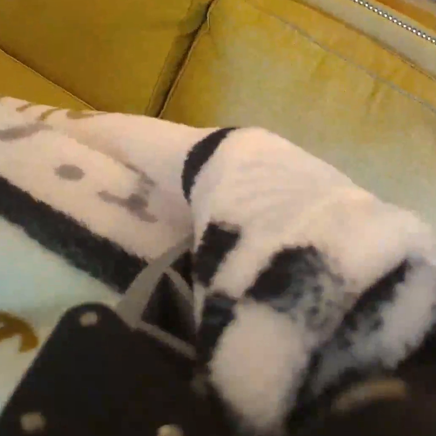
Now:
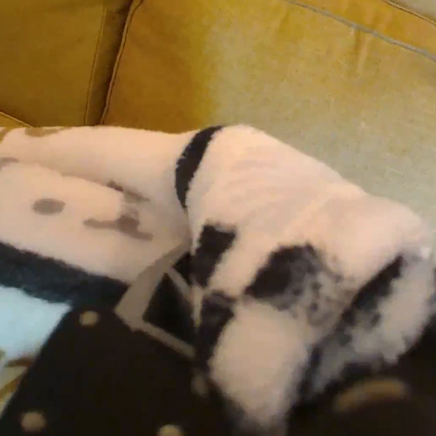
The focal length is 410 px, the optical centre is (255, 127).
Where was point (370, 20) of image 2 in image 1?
[388, 74]
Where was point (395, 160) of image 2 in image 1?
[392, 186]
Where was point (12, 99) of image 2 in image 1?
[88, 91]
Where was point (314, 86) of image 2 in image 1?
[336, 118]
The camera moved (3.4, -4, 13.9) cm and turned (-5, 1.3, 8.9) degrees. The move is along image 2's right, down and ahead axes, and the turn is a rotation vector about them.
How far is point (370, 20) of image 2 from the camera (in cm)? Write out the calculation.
Same point in image 1: (388, 74)
Lens distortion: small
Without the rotation = (388, 74) rotated by (5, -1.3, -8.9) degrees = (367, 18)
Disparity in x = 367 - 370 = -3 px, too small to triangulate
Estimated depth ~ 56.4 cm
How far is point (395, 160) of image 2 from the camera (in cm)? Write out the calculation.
Same point in image 1: (392, 186)
Lens distortion: small
Without the rotation = (392, 186) rotated by (5, -1.3, -8.9) degrees = (386, 129)
Disparity in y = 129 - 160 = -31 px
Pixels from centre = 129 - 127 = 2 px
Depth = (focal length * move down - pixels from centre * move ahead) / disparity = (410 * (-4) - 2 * 13.9) / (-31) = (-1640 - 27.8) / (-31) = -1667.8 / (-31) = 53.8 cm
